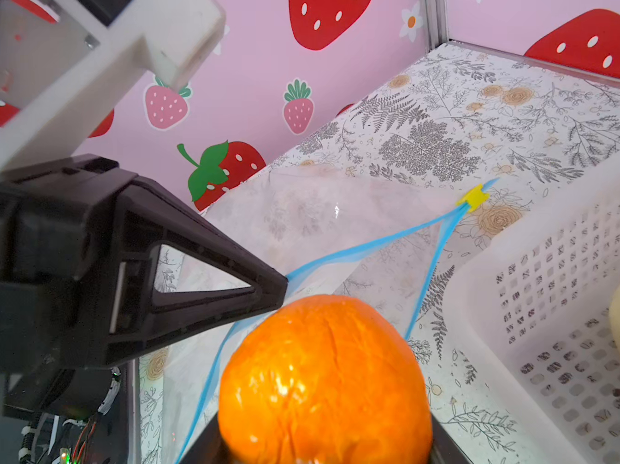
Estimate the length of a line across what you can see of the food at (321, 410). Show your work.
True size ≈ 5.1 cm
Edge pixels: (220, 430), (425, 391)
Apparent size = sqrt((425 - 220)^2 + (430 - 391)^2) = 209 px
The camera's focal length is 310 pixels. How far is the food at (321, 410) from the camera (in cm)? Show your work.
Depth = focal length * true size / apparent size = 310 * 5.1 / 209 = 7.6 cm
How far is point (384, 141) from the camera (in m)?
0.502
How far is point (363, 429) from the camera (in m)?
0.069
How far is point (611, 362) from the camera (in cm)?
23.7
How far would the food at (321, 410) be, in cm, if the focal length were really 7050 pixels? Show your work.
Depth = focal length * true size / apparent size = 7050 * 5.1 / 209 = 172.0 cm
